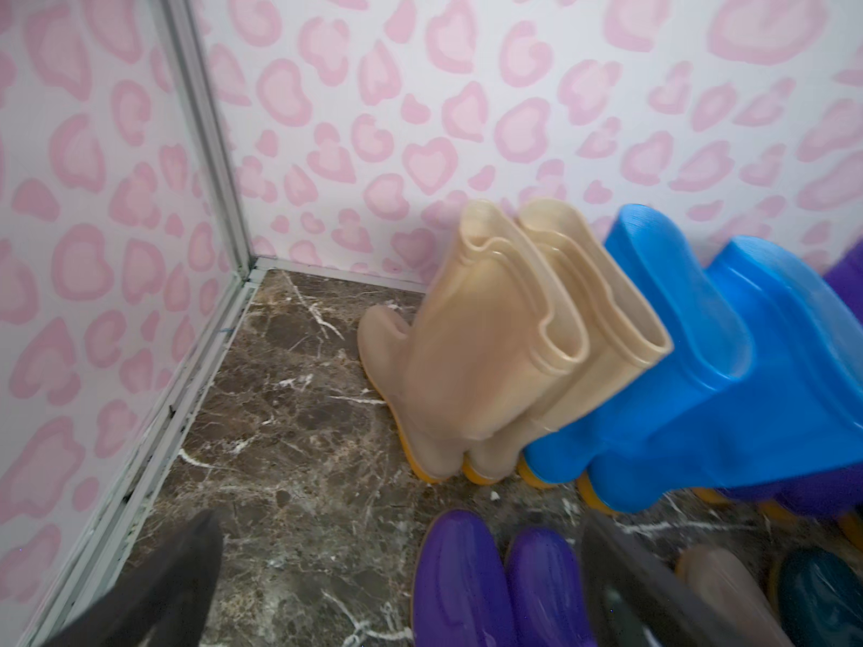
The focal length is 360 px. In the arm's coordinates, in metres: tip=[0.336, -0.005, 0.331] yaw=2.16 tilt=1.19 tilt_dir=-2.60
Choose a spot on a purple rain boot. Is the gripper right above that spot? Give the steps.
Purple rain boot: at (459, 591)
Spot straight below the gripper: (356, 624)
Offset right in the image ≈ 0.088 m
Offset up in the image ≈ 0.018 m
Image right, in the arm's axes = (cos(yaw), sin(yaw)) = (cos(2.16), sin(2.16)) = (-0.556, 0.831)
Image up, in the arm's axes = (-sin(yaw), cos(yaw)) = (-0.831, -0.556)
Move = offset right × image right + offset up × image up = 0.088 × (-0.556, 0.831) + 0.018 × (-0.831, -0.556) = (-0.064, 0.063) m
Target = tip + move = (0.336, -0.005) + (-0.064, 0.063) = (0.272, 0.058) m
Length of the move = √((-0.064)² + 0.063²) = 0.090 m
Lined up (within 0.02 m)? 0.090 ≥ 0.02, so no
